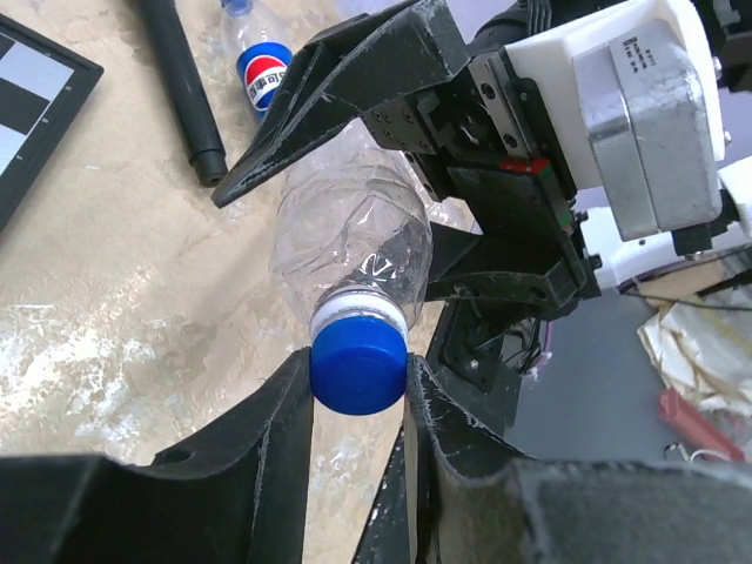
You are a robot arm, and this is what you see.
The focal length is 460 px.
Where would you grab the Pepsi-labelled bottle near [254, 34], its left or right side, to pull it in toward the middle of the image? right
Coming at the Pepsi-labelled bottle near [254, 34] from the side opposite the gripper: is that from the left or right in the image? left
